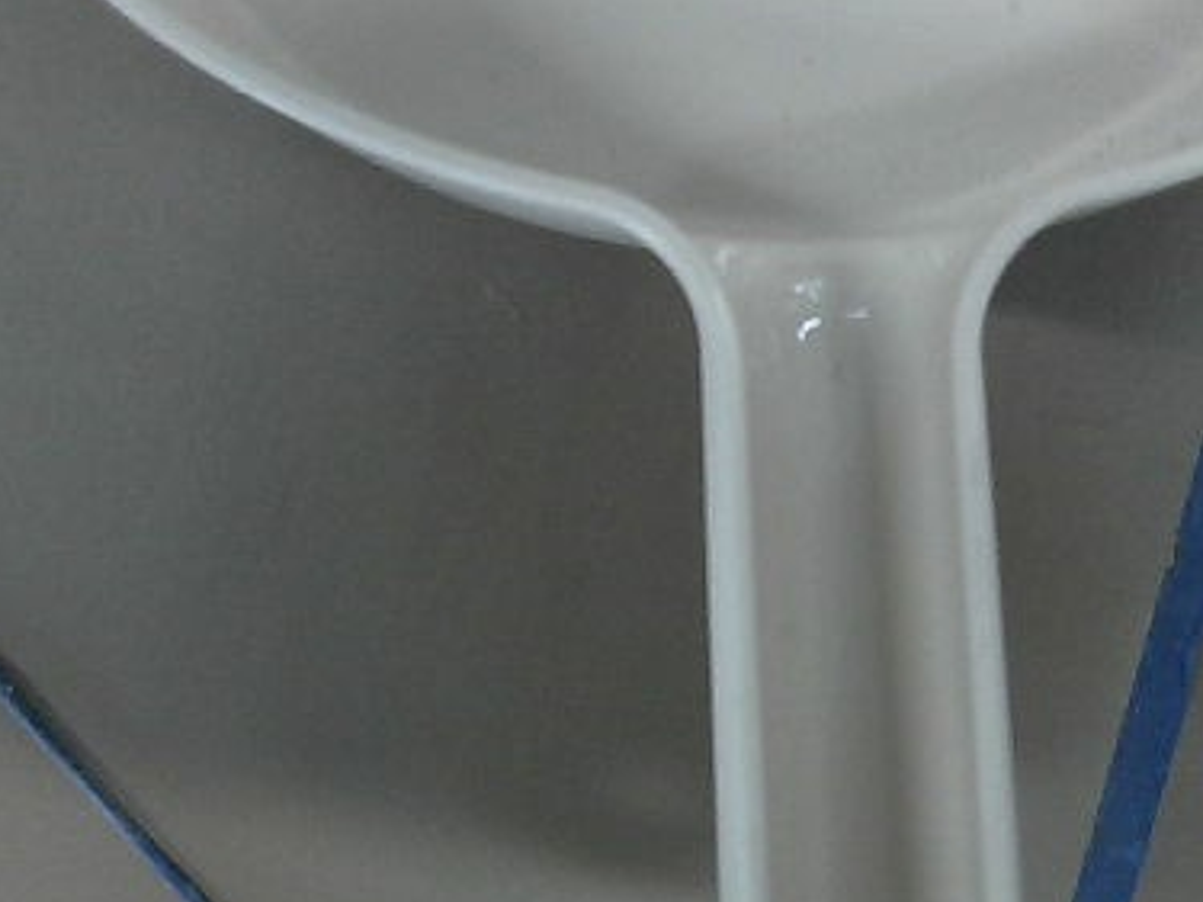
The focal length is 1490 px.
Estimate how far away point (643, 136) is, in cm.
21.9
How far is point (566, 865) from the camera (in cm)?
25.8
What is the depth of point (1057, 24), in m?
0.221
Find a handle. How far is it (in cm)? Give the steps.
Location: (854, 589)
Edge pixels: (720, 780), (1008, 770)
Size in pixels = √((1008 - 720)² + (780 - 770)²) = 288 px
Physical size ≈ 2.8 cm
Depth = focal length · physical size / size in pixels = 1490 · 2.8 / 288 = 14.5 cm
